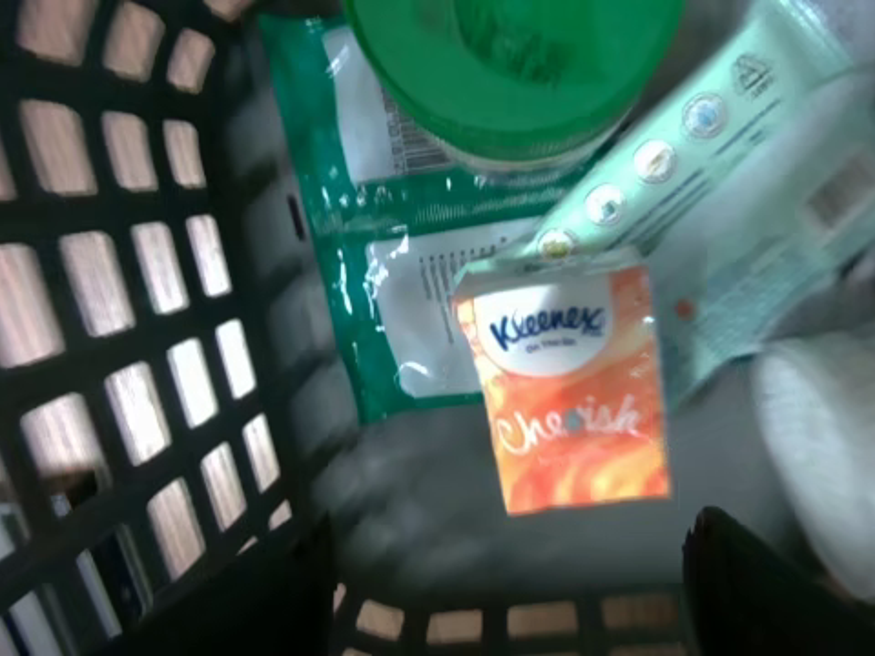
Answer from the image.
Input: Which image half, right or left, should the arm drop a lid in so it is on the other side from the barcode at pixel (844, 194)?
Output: left
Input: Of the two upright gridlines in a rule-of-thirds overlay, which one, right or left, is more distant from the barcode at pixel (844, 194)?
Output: left
